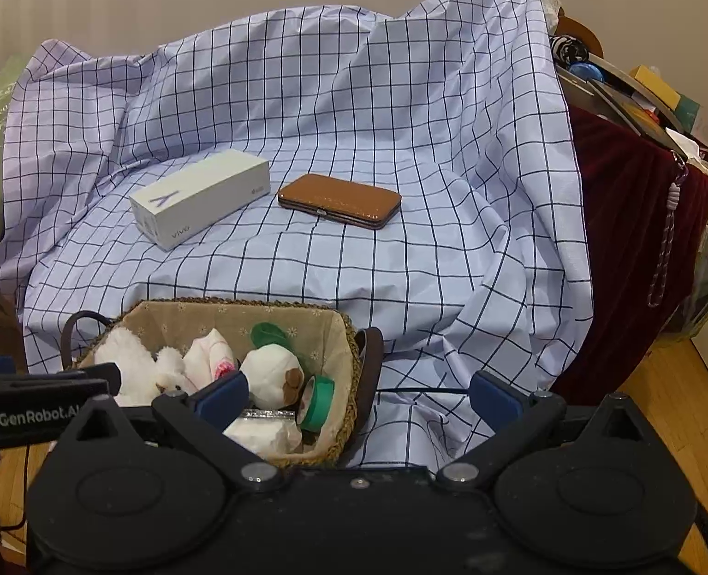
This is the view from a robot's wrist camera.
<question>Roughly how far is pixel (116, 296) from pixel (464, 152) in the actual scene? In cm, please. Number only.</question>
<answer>50.7</answer>
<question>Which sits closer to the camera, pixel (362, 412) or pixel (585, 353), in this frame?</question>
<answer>pixel (362, 412)</answer>
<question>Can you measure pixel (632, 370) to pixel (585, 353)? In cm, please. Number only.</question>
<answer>12.8</answer>
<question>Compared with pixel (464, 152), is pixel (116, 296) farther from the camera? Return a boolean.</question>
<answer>False</answer>
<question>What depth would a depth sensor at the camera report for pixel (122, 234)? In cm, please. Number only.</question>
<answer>39.1</answer>
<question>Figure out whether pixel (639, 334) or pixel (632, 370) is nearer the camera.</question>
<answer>pixel (639, 334)</answer>
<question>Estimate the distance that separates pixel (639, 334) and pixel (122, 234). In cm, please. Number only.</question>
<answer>68.6</answer>
